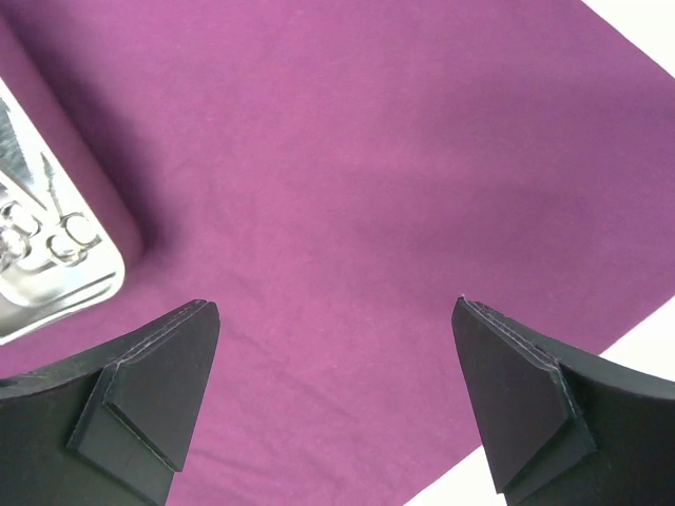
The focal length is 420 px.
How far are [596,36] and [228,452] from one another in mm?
411

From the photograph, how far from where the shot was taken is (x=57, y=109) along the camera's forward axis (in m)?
0.28

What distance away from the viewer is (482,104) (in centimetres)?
24.7

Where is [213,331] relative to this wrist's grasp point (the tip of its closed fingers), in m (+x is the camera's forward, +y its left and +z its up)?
(-0.001, 0.041, -0.010)

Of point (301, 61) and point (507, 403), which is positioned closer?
point (507, 403)

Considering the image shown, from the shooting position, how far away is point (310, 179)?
0.28 metres

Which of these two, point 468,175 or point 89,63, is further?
point 89,63

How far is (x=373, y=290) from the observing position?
0.30 meters

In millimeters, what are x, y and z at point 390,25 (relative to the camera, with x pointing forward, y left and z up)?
(243, -33, 133)

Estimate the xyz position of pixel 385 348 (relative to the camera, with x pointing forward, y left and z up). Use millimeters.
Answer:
(309, -37, -72)

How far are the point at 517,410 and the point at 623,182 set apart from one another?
8.25 inches

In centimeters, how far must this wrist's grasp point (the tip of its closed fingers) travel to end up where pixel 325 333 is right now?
17.1

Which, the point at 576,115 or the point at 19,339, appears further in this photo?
the point at 19,339

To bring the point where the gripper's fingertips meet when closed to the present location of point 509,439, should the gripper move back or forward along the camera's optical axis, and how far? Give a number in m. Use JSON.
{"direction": "back", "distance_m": 0.046}

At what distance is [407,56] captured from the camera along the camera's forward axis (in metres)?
0.25

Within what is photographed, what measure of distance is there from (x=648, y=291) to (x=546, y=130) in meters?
0.12

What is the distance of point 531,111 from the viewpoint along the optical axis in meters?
0.24

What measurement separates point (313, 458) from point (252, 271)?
6.86 inches

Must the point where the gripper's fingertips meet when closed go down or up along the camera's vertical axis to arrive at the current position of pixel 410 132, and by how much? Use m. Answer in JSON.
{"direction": "up", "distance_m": 0.093}

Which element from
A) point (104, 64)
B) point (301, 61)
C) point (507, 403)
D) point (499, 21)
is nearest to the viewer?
point (507, 403)

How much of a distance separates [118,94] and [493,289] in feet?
0.96

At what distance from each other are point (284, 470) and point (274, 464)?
10 millimetres

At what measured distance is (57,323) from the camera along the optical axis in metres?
0.36

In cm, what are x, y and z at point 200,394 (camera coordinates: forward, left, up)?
(13.4, 4.3, -4.6)

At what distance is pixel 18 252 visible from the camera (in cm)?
32.3

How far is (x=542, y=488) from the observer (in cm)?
8.7

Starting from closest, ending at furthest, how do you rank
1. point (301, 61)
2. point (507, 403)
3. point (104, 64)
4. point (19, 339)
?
1. point (507, 403)
2. point (301, 61)
3. point (104, 64)
4. point (19, 339)
